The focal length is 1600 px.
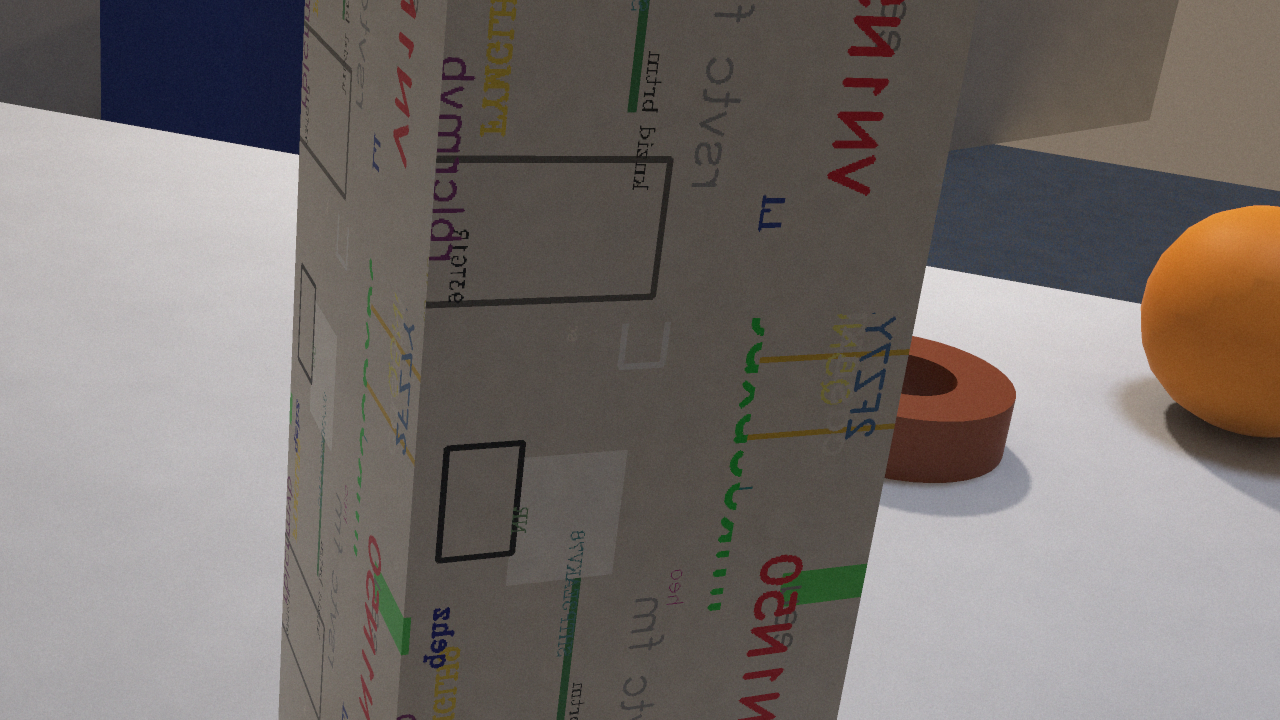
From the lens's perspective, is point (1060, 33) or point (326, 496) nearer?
point (326, 496)

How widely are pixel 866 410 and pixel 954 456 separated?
0.733 ft

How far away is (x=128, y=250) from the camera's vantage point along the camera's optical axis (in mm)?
540

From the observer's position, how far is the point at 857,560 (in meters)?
0.239

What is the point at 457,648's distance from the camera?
0.712ft

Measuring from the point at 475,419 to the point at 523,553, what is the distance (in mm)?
22

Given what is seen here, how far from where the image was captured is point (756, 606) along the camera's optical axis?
0.771ft

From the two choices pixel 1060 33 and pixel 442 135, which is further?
pixel 1060 33

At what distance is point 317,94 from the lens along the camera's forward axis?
0.796 ft

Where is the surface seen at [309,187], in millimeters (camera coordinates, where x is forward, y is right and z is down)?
(251, -52, -27)

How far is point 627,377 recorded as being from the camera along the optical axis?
210 millimetres

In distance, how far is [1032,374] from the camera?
20.95 inches

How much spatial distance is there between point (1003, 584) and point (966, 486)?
5.4 centimetres

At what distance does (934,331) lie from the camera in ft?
1.835

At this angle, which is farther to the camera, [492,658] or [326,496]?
[326,496]

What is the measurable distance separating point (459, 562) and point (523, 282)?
4.0 centimetres

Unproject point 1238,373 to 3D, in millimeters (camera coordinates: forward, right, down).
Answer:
(473, 177, 4)

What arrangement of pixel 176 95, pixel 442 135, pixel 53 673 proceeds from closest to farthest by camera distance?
1. pixel 442 135
2. pixel 53 673
3. pixel 176 95

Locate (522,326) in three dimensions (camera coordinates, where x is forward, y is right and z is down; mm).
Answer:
(201, -15, -4)

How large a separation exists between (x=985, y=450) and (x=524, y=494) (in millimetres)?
264

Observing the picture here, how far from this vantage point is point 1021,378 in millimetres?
527

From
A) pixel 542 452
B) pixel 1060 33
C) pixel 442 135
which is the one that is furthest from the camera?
pixel 1060 33

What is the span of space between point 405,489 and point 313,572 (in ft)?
0.205
